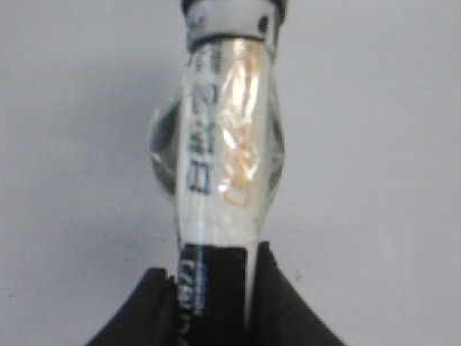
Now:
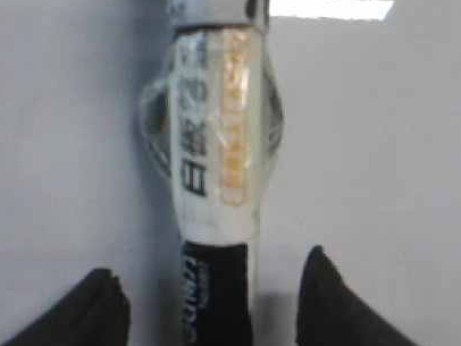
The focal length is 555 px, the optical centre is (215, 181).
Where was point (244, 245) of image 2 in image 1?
moved
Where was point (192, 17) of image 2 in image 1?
moved
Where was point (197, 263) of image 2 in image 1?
moved
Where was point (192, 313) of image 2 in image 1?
moved
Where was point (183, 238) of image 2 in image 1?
moved
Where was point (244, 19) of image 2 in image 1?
moved
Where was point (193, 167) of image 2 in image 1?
moved
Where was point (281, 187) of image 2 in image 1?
[280, 191]
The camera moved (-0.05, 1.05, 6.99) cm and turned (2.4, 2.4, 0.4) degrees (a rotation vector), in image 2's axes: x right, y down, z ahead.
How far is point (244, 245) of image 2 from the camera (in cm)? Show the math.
Same point in image 1: it moved, so can't triangulate
Depth ≈ 10.4 cm
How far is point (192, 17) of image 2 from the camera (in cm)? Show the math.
Same point in image 1: it moved, so can't triangulate
Depth ≈ 9.5 cm
